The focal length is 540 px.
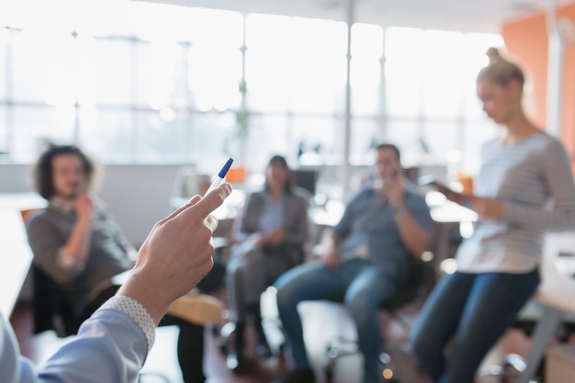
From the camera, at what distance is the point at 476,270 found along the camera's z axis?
1855 millimetres

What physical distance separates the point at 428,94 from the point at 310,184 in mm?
6180

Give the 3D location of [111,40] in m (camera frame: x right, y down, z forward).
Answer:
(-2.36, -2.02, 7.22)

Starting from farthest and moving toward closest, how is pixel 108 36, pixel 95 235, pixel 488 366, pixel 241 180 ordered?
pixel 108 36 → pixel 241 180 → pixel 488 366 → pixel 95 235

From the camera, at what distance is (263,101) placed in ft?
26.6

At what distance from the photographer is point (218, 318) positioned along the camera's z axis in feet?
6.89

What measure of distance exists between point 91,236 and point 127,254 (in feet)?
0.61

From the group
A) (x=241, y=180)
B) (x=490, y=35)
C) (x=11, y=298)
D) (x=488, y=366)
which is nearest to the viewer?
(x=11, y=298)

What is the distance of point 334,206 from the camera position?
4.48 meters

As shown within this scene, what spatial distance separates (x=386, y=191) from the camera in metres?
2.65

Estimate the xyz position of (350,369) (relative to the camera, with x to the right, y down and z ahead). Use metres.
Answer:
(0.33, 0.93, 2.80)

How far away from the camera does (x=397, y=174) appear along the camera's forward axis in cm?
265

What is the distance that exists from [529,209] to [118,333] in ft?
4.91

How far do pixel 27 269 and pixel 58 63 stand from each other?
434 centimetres

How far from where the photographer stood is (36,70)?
6.62 metres

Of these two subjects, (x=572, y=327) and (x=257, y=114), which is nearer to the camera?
(x=572, y=327)

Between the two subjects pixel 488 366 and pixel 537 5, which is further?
pixel 537 5

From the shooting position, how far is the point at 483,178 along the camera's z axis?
197cm

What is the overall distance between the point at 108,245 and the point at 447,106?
8.43 metres

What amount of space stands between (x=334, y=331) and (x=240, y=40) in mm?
5013

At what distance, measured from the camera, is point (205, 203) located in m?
0.66

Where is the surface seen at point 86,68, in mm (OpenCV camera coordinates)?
(-2533, -1553, 6785)

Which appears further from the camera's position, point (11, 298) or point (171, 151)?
point (171, 151)
